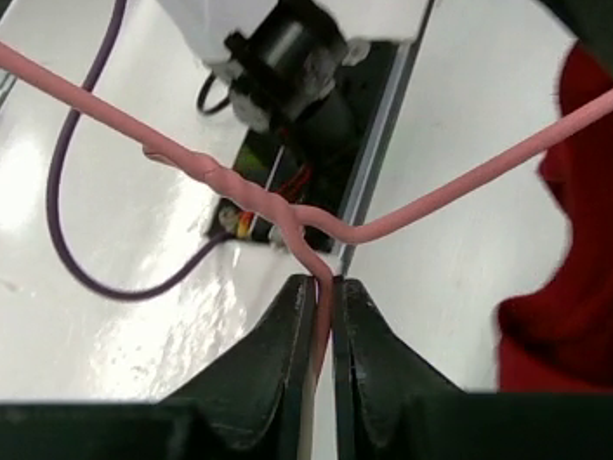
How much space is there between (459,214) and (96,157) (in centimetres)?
37.9

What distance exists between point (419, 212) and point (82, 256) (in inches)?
20.56

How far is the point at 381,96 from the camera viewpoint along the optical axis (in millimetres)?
553

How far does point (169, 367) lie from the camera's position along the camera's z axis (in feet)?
1.709

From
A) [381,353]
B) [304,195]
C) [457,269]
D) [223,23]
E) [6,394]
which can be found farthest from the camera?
[6,394]

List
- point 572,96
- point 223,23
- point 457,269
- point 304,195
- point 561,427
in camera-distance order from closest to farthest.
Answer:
point 561,427 < point 572,96 < point 223,23 < point 457,269 < point 304,195

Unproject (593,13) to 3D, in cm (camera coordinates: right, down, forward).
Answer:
(6.7, -5.1, 15.6)

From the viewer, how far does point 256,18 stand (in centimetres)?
42.4

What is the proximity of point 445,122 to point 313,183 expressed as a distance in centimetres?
11.2

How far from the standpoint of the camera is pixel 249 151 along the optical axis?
0.588 m

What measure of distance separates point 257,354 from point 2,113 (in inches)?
31.16

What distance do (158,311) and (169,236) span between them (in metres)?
0.068

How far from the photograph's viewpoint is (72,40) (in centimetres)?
80.0

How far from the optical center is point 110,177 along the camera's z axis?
0.654 metres

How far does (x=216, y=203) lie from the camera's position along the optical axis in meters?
0.577

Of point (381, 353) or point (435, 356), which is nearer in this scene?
point (381, 353)

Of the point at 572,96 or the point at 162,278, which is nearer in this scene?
the point at 572,96

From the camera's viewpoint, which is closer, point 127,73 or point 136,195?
point 136,195

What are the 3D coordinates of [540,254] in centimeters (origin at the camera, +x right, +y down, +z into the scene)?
(15.1, 1.5, 43.6)

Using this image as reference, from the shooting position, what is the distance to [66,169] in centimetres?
68.8

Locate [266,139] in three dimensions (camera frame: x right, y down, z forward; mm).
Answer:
(-34, -77, 583)

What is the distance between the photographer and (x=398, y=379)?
0.289 feet
